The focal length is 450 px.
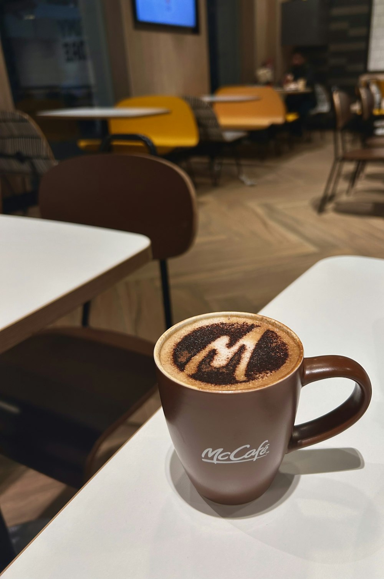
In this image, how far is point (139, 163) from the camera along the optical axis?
116cm

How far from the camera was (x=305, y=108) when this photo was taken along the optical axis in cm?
646

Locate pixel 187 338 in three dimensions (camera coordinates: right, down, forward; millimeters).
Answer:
(-3, 34, 316)

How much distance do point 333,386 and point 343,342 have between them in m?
0.07

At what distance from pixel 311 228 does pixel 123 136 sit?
203 centimetres

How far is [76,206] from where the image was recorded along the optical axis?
4.08 feet

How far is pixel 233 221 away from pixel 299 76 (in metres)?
4.70

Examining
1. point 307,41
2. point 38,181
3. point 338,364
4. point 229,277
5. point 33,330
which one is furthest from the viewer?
point 307,41

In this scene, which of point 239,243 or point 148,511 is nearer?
point 148,511

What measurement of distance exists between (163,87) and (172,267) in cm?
335

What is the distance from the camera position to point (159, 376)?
288mm

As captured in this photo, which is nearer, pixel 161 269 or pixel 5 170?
pixel 161 269

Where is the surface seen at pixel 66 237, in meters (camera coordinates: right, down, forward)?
(-0.22, -0.09, 0.80)

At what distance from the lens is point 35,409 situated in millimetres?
822

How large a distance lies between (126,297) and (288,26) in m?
6.81

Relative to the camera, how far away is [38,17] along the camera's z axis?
364 centimetres

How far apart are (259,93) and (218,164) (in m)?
0.92

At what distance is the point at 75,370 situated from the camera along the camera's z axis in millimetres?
922

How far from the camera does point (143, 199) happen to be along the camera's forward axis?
3.90ft

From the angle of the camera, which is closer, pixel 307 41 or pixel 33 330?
pixel 33 330

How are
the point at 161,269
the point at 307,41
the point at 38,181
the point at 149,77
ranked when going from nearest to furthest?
the point at 161,269 → the point at 38,181 → the point at 149,77 → the point at 307,41

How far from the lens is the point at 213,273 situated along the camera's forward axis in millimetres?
2520

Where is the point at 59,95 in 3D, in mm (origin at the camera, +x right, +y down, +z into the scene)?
(-1189, -1739, 4059)
